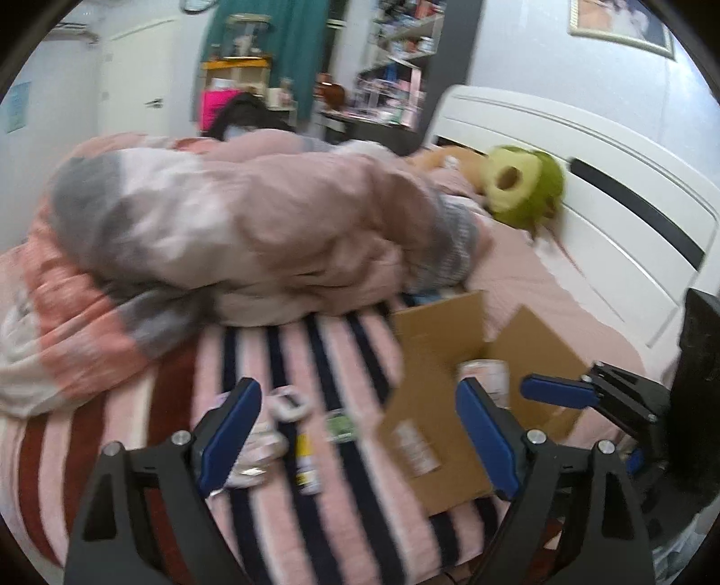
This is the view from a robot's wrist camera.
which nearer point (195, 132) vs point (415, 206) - Point (415, 206).
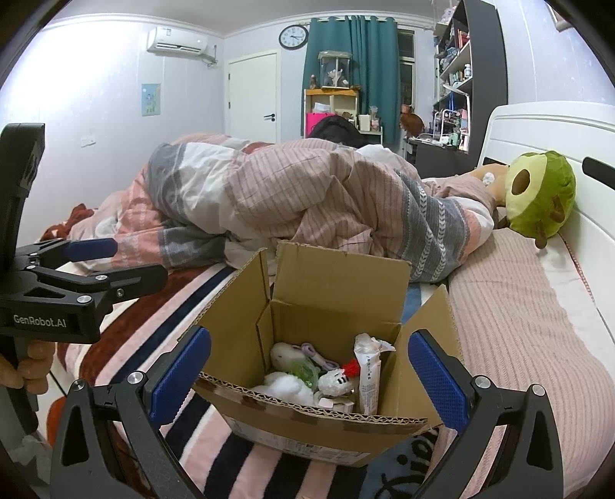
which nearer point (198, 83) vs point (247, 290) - Point (247, 290).
